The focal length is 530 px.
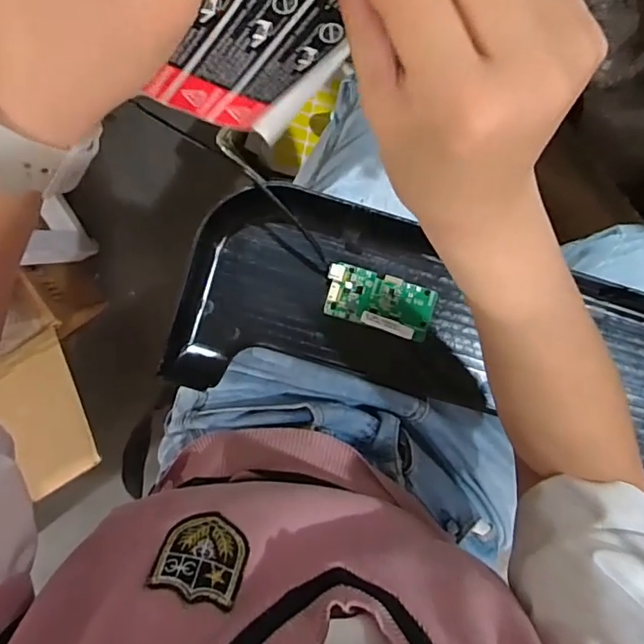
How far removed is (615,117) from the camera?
35.01 inches

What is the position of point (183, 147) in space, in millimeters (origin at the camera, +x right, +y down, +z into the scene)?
(-268, -337, 1033)

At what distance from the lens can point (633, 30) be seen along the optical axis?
0.855m

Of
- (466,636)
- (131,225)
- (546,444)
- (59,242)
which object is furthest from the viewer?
(131,225)

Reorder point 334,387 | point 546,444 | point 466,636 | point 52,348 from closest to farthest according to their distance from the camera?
point 466,636, point 546,444, point 334,387, point 52,348

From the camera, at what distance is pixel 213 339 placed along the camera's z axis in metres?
0.474

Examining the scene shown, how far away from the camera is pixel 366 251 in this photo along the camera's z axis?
484 mm

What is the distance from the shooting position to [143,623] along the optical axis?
23.0 cm

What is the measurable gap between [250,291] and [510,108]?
1.146 feet

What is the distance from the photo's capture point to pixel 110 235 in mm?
1057

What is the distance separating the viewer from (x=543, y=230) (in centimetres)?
24.6

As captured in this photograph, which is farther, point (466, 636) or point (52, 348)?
point (52, 348)

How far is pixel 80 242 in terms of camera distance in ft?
3.185

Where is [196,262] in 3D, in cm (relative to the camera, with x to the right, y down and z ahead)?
(-10.9, -5.1, 46.1)

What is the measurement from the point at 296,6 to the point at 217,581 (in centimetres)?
25.3

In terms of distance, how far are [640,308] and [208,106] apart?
417 millimetres

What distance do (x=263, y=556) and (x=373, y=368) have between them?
361 mm

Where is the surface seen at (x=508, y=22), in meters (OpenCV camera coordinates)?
(0.053, -0.085, 0.151)

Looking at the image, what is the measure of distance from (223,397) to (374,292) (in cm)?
16.3

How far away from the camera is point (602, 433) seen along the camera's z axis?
0.316 m

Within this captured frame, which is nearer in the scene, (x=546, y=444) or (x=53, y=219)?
(x=546, y=444)

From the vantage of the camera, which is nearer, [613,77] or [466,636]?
[466,636]

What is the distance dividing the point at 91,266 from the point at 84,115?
95.4cm
